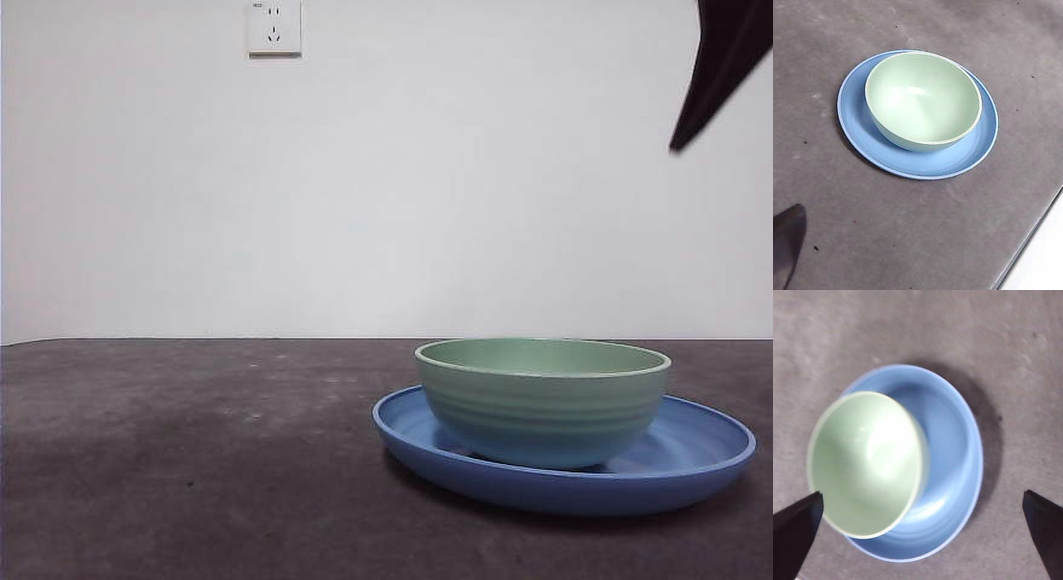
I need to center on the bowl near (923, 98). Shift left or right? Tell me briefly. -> Hmm, left.
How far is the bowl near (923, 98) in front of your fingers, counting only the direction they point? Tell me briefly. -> 367 millimeters or so.
